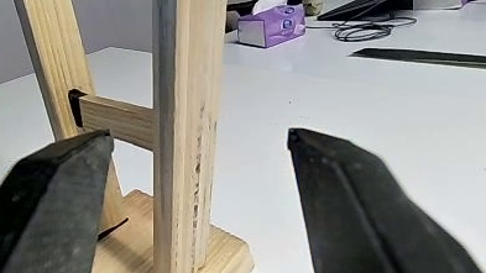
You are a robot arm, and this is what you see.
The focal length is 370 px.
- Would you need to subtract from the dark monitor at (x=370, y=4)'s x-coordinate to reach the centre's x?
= yes
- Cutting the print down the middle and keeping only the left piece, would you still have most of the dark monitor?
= no
